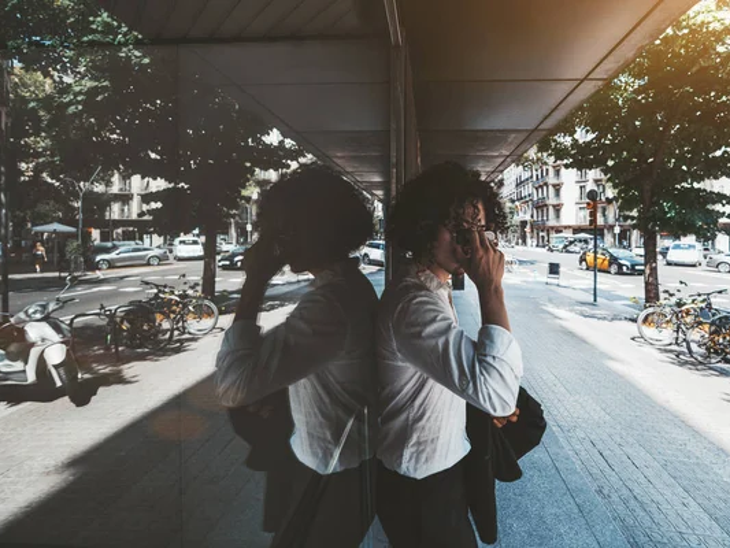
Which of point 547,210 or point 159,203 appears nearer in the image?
point 159,203

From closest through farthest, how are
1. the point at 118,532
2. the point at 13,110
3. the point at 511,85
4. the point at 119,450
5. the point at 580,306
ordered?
the point at 13,110, the point at 119,450, the point at 118,532, the point at 511,85, the point at 580,306

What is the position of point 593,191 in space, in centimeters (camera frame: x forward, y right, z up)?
(1618, 649, 235)

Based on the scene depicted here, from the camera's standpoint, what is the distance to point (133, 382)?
8.18ft

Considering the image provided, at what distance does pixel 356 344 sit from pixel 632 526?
2.69 meters

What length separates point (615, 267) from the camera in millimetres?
29586

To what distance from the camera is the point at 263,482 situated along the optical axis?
185 cm

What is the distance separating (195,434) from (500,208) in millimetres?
2466

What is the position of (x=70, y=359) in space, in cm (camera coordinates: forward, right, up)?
(229, -116, -34)

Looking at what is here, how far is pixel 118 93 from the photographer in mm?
2316

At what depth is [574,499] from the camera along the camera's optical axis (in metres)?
3.78

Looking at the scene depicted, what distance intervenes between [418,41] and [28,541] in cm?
446

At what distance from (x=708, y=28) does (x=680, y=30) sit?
1.43 feet

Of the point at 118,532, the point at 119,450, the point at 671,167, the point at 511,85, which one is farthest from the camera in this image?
the point at 671,167

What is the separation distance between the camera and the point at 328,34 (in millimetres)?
3349

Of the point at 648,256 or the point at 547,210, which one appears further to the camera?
the point at 547,210

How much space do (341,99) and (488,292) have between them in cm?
351

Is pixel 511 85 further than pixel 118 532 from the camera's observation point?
Yes

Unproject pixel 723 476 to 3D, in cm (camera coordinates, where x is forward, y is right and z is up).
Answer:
(419, 265, -149)

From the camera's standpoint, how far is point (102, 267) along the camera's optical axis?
2.17m

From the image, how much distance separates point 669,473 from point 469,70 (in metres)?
3.87

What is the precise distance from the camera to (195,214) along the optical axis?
7.46ft

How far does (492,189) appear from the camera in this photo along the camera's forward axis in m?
1.81
